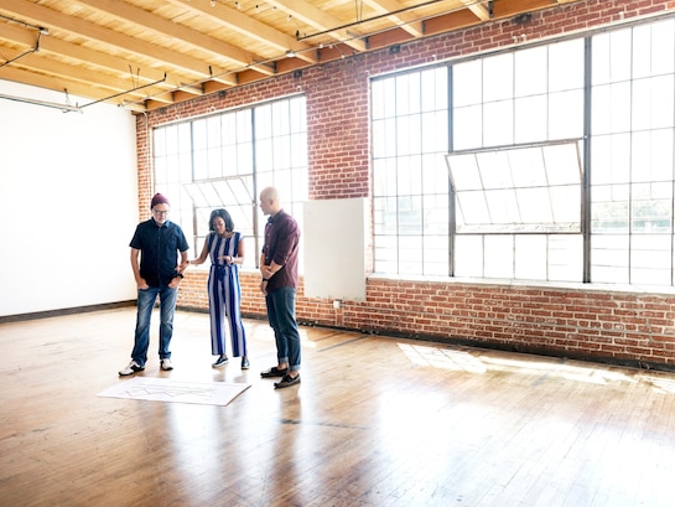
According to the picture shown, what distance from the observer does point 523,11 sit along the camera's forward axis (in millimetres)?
5373

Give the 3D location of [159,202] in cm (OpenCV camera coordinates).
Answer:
(-170, -48, 482)

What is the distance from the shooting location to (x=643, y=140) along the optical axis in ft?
16.7

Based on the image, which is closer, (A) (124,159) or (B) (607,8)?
(B) (607,8)

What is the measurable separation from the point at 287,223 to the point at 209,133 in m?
5.13

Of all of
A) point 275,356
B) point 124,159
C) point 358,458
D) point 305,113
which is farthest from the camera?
point 124,159

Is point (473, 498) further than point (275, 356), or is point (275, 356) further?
point (275, 356)

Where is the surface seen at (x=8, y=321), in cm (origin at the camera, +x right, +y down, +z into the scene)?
(-513, 106, 781)

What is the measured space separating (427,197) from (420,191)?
13 cm

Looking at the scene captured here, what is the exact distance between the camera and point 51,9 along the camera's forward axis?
5.52m

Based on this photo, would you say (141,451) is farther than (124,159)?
No

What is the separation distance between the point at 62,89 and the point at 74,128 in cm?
67

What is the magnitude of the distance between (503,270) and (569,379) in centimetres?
162

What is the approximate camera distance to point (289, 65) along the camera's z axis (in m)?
7.22

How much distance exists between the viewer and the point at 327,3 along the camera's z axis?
18.3ft

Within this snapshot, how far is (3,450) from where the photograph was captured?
316cm

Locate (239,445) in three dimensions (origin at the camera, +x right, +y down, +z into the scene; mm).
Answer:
(-612, 1198, 3182)

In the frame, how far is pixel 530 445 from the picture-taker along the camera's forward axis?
318cm

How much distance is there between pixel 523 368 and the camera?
16.2 ft

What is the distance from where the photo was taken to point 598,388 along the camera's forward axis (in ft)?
14.2

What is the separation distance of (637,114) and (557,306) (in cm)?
203

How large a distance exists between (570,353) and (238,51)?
5488mm

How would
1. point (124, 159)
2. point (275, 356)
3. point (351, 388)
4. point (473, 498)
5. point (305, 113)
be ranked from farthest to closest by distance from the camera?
point (124, 159) → point (305, 113) → point (275, 356) → point (351, 388) → point (473, 498)
